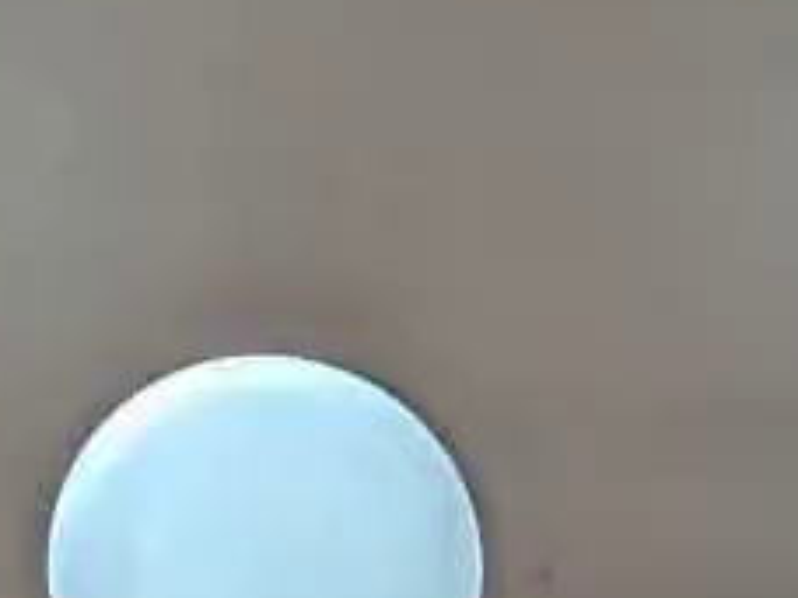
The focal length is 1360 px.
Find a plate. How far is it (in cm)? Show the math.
Position in the image: (271, 568)
Edge pixels: (47, 570), (484, 570)
Apparent size = 484 − 47 = 437 px
Real size ≈ 18.7 cm
Distance from the camera = focal length × real size ÷ apparent size = 1360 × 18.7 ÷ 437 = 58.2 cm
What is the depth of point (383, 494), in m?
0.578
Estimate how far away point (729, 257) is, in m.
0.570
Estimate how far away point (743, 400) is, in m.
0.580
